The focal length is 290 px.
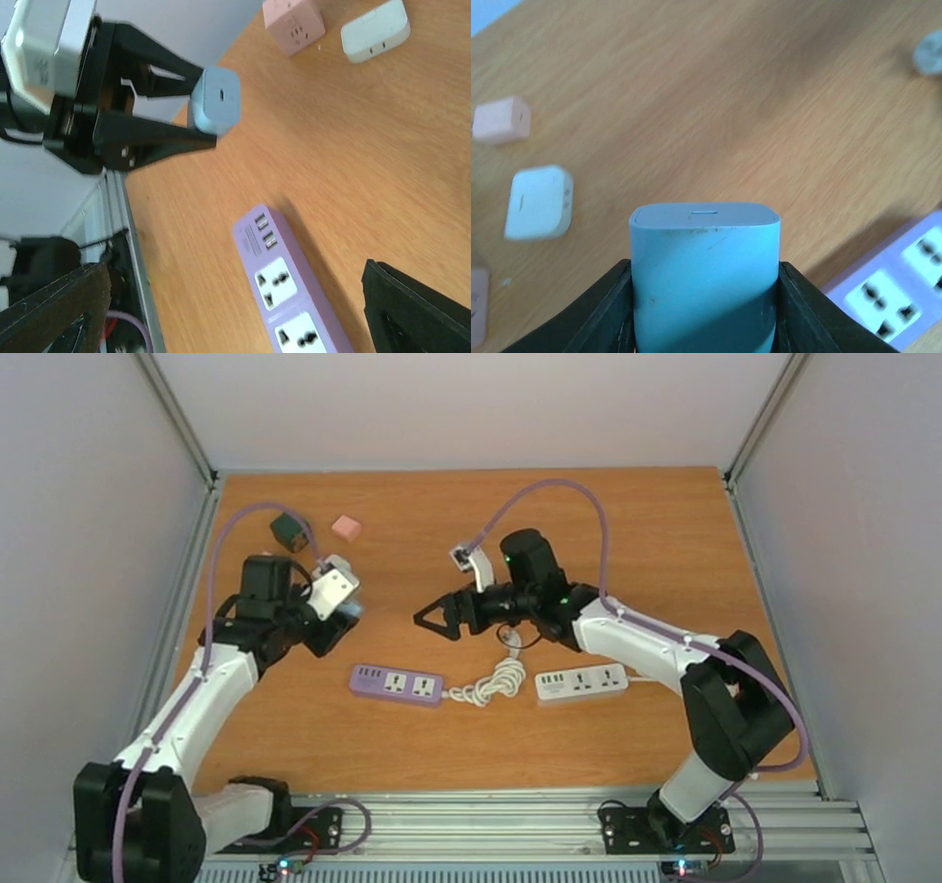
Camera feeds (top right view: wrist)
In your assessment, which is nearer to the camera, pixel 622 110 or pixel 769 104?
pixel 769 104

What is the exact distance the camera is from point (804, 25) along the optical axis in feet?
1.01

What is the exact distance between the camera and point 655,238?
7.3cm

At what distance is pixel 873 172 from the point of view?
24.4cm

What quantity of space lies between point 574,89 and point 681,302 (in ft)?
1.01

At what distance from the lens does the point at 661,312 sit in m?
0.07

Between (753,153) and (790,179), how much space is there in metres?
0.04

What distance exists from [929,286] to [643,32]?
35.5cm

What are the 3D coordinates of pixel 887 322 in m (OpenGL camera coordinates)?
(0.116, -0.094, -0.180)

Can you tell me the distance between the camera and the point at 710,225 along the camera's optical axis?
7.4 centimetres

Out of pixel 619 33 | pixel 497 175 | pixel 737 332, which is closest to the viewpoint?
pixel 737 332

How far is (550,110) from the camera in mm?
313

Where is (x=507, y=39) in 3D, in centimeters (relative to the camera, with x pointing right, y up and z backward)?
(-25.0, 17.2, -36.3)

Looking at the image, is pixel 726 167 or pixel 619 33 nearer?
pixel 726 167

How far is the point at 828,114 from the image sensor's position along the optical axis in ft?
0.88

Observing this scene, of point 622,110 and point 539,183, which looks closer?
point 539,183

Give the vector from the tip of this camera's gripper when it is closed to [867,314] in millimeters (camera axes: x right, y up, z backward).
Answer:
(104, -56, -88)

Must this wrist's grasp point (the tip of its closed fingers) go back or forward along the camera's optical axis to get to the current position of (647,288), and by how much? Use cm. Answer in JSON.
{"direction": "back", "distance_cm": 2.1}

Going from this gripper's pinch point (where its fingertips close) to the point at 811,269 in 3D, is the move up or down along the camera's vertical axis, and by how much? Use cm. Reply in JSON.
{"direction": "down", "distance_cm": 4.1}

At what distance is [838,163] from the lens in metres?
0.25

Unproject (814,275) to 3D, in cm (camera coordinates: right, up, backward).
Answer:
(8.5, -7.9, -22.2)

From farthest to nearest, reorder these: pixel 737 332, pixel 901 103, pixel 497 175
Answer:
pixel 497 175 → pixel 901 103 → pixel 737 332

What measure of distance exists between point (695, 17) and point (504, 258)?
0.32 meters

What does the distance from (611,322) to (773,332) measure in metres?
0.05

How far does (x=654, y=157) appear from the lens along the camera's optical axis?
0.905ft

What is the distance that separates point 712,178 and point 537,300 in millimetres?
183

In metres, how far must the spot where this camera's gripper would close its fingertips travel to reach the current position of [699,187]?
0.17
